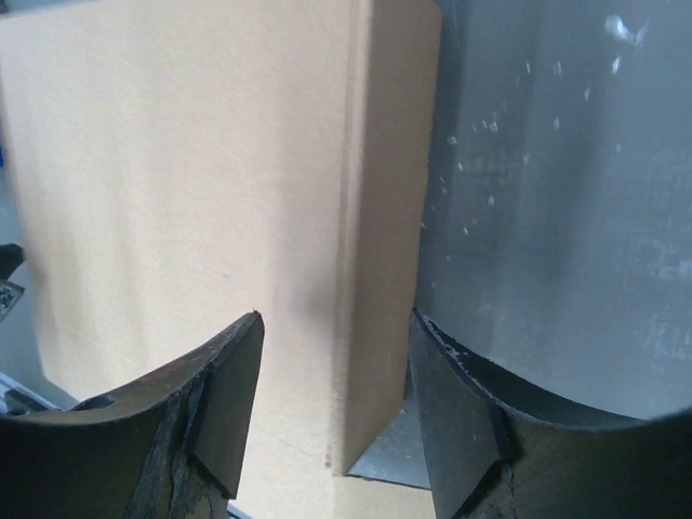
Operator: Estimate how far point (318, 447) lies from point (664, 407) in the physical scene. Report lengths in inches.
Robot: 5.2
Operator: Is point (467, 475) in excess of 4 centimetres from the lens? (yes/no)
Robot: yes
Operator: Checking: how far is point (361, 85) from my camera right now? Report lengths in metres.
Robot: 0.130
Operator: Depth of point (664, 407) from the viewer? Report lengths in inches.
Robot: 6.1
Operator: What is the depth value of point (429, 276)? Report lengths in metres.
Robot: 0.197
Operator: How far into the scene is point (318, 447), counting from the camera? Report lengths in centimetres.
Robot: 17.0
